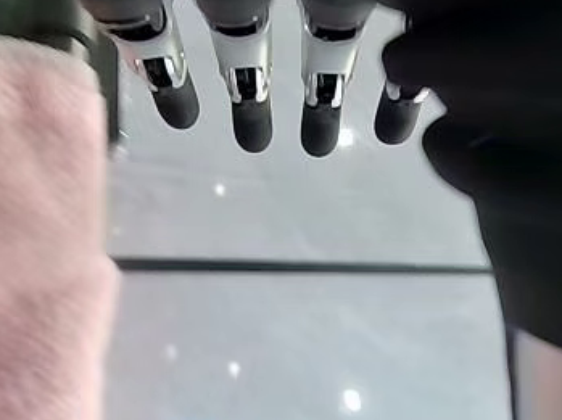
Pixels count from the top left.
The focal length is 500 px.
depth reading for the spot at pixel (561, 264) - 6.5 cm
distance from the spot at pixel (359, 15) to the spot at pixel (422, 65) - 5.1 cm
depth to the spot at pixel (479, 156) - 6.8 cm
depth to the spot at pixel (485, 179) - 6.7 cm
